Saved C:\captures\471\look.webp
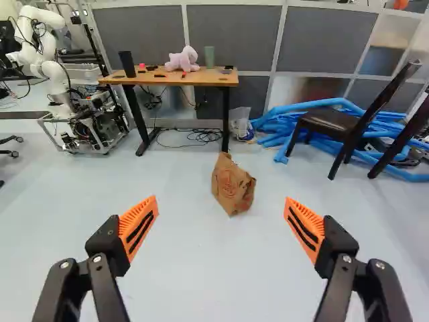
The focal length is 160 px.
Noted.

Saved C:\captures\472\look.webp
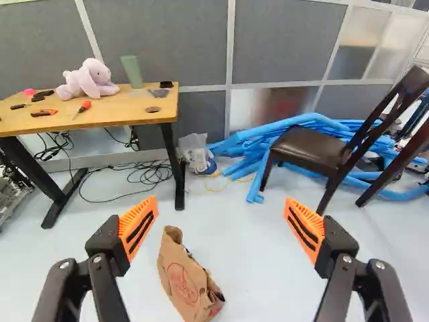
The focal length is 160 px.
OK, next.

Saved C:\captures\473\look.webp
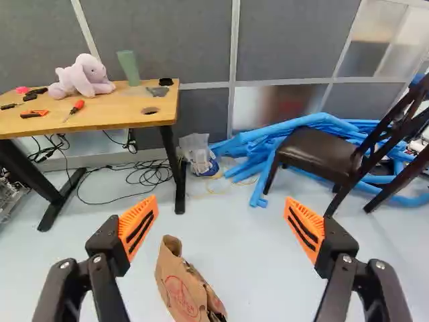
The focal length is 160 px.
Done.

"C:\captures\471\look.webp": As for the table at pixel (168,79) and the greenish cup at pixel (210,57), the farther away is the greenish cup.
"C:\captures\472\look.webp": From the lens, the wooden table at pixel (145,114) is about 72.3 centimetres away.
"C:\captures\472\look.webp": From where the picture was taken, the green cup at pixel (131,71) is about 91.7 centimetres away.
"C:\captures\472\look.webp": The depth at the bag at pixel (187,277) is 64.0 centimetres.
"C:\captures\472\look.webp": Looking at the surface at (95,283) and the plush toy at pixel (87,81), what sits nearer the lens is the surface at (95,283).
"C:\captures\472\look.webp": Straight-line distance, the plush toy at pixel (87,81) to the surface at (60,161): 103.2 centimetres.
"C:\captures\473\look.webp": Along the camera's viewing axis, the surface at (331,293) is 8.5 centimetres out.
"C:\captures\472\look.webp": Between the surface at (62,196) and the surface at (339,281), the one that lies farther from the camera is the surface at (62,196).
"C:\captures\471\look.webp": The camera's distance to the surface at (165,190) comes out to 131.2 centimetres.
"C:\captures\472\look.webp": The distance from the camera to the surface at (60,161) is 139.2 centimetres.
